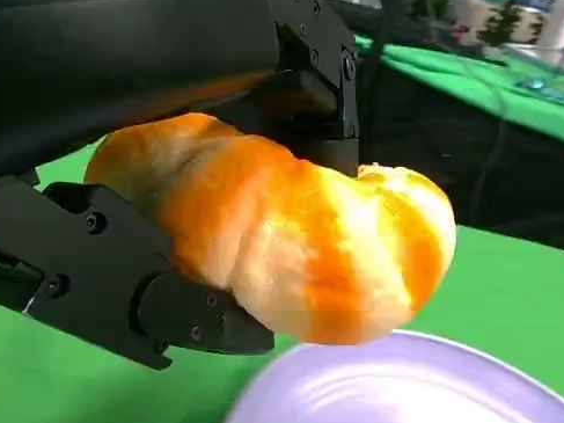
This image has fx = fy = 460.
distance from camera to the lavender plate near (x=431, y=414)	223 millimeters
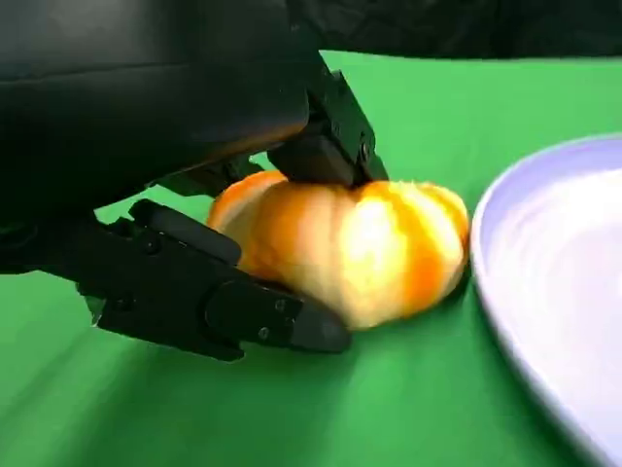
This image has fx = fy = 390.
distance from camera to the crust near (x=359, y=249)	119 millimeters
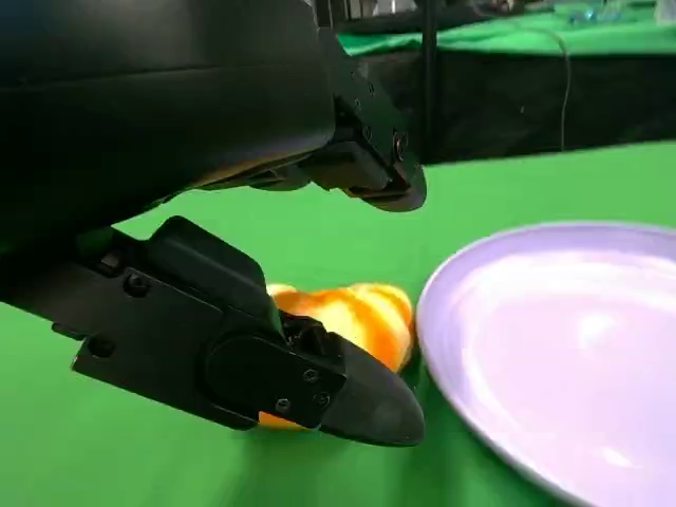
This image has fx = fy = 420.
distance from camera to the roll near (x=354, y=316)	189 millimeters
